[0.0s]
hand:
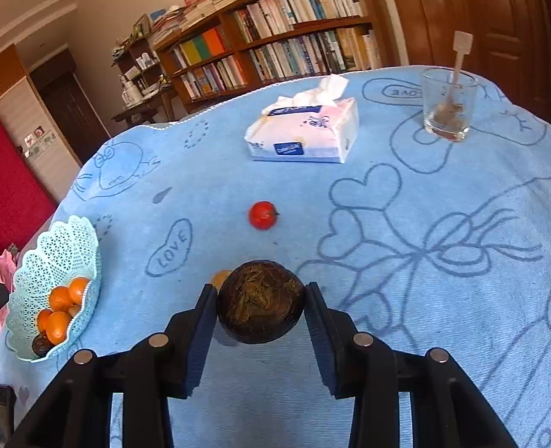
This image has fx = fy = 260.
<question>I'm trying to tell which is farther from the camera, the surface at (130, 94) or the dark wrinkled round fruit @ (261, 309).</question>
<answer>The surface at (130, 94)</answer>
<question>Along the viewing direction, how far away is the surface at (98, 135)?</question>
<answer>14.4 feet</answer>
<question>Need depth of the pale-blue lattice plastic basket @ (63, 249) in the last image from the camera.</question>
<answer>1.0 feet</answer>
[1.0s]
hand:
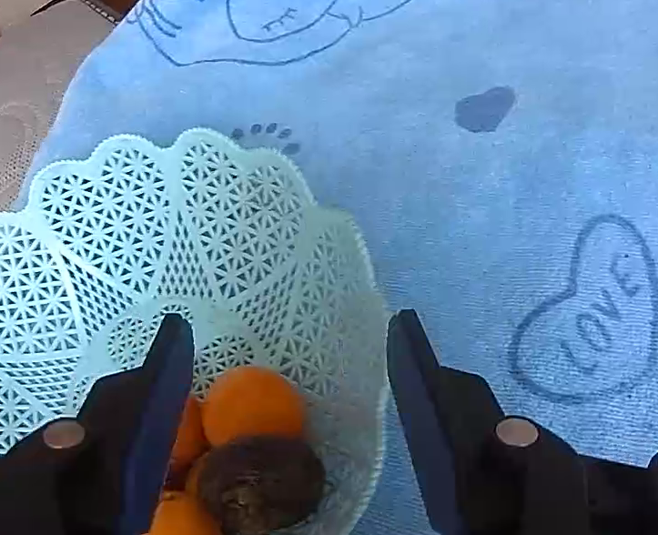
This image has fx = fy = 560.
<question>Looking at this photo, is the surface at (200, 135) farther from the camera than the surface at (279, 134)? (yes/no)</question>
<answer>No</answer>
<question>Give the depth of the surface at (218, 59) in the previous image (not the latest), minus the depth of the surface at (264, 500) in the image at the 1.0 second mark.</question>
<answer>4.2 feet</answer>
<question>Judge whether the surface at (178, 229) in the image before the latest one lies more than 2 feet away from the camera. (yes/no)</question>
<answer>No</answer>
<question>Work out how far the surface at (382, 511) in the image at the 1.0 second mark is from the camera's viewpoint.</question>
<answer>0.6 feet</answer>
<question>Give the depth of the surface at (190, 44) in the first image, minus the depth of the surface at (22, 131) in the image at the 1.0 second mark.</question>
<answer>0.7 feet</answer>
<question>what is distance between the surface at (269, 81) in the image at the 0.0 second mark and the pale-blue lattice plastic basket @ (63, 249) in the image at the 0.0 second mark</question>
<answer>4.5 feet</answer>
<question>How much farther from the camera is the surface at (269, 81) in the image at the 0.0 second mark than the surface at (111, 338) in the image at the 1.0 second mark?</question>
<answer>3.6 feet</answer>
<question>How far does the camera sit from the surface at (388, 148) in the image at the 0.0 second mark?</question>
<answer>0.9 feet</answer>
